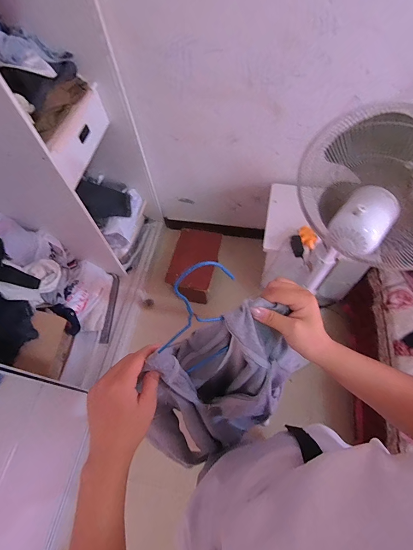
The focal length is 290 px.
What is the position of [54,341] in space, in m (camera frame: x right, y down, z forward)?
(-0.626, 0.274, 1.197)

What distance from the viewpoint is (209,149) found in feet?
4.575

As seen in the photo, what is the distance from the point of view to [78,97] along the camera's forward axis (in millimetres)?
1073

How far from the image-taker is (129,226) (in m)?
1.510

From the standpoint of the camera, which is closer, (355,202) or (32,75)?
(355,202)

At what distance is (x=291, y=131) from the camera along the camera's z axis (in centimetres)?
121.4

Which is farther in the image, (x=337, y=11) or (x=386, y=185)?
(x=337, y=11)

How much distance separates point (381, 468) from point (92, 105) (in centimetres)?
136.0

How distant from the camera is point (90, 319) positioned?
151.0 cm

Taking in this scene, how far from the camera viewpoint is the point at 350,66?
3.229 ft

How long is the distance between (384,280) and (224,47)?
3.487 feet

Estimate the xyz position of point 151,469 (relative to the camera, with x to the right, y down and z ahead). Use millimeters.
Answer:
(-249, 878, 1316)

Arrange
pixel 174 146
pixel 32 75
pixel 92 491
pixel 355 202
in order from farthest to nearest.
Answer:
pixel 174 146
pixel 32 75
pixel 355 202
pixel 92 491

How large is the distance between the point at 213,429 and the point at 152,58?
1.205 meters

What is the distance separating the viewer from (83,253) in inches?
59.07

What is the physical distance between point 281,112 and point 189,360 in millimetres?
1098

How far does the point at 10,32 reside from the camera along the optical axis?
3.112ft

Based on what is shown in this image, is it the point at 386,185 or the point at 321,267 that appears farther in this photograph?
the point at 321,267

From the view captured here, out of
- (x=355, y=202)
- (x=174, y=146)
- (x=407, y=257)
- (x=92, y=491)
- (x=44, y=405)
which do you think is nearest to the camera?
(x=92, y=491)

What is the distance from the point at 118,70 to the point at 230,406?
1221mm

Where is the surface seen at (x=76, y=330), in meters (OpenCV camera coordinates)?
(-0.649, 0.275, 1.452)

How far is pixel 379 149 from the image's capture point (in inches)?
24.77

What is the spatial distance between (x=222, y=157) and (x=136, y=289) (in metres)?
0.845
